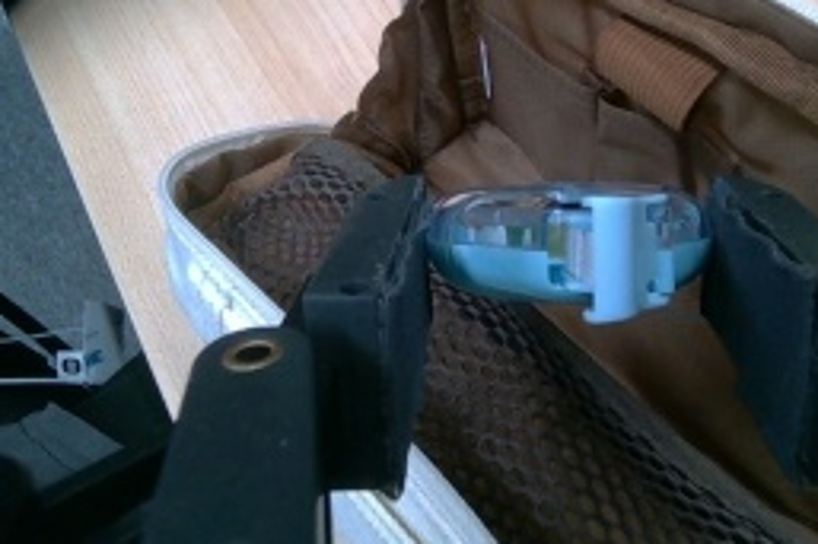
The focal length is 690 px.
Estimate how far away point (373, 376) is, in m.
0.073
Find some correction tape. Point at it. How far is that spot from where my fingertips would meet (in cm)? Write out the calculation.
Where the fingertips would meet: at (562, 231), depth ≈ 11.2 cm
Correction tape: at (599, 246), depth ≈ 8.3 cm
Forward = object depth - fingertip depth = 8.3 - 11.2 = -2.9 cm
Right of the fingertips ≈ 0.2 cm
Down from the fingertips ≈ 0.0 cm
Straight-line distance = sqrt(forward^2 + right^2 + down^2) = sqrt((-2.9)^2 + 0.2^2 + 0.0^2) = 2.9 cm
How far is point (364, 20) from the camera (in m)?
0.277
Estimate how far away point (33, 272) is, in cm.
104.6
